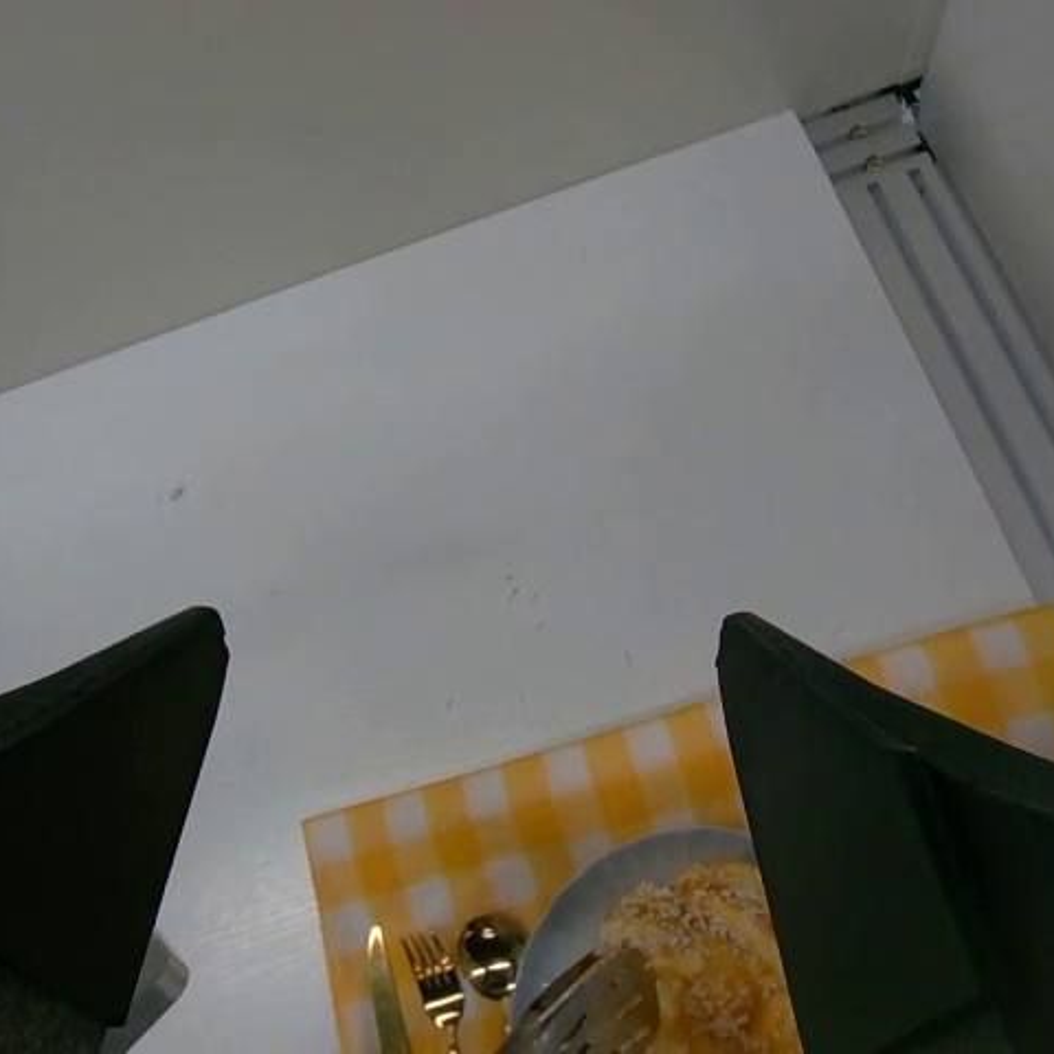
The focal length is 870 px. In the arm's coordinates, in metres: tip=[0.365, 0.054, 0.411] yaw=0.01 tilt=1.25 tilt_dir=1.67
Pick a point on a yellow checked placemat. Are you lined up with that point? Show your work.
Yellow checked placemat: pixel (440, 855)
Going straight down, the gripper lands at: (659, 784)
Gap right in the image ~ -0.129 m
Gap up in the image ~ -0.038 m
Image right, in the arm's axes = (cos(yaw), sin(yaw)) = (cos(0.01), sin(0.01)) = (1.000, 0.010)
Image up, in the arm's axes = (-sin(yaw), cos(yaw)) = (-0.010, 1.000)
Move = gap right * image right + gap up * image up = -0.129 * (1.000, 0.010) + (-0.038) * (-0.010, 1.000) = (-0.129, -0.039) m
New position = tip + move = (0.365, 0.054) + (-0.129, -0.039) = (0.236, 0.015) m
Length of the move = sqrt((-0.129)**2 + (-0.039)**2) = 0.135 m
Lined up (within 0.02 m)? 0.135 >= 0.02, so no
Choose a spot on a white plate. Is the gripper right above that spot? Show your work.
White plate: pixel (565, 934)
Going straight down, the gripper lands at: (659, 784)
Gap right in the image ~ -0.051 m
Gap up in the image ~ -0.076 m
Image right, in the arm's axes = (cos(yaw), sin(yaw)) = (cos(0.01), sin(0.01)) = (1.000, 0.010)
Image up, in the arm's axes = (-sin(yaw), cos(yaw)) = (-0.010, 1.000)
Move = gap right * image right + gap up * image up = -0.051 * (1.000, 0.010) + (-0.076) * (-0.010, 1.000) = (-0.050, -0.077) m
New position = tip + move = (0.365, 0.054) + (-0.050, -0.077) = (0.315, -0.023) m
Length of the move = sqrt((-0.050)**2 + (-0.077)**2) = 0.092 m
Lined up (within 0.02 m)? 0.092 >= 0.02, so no
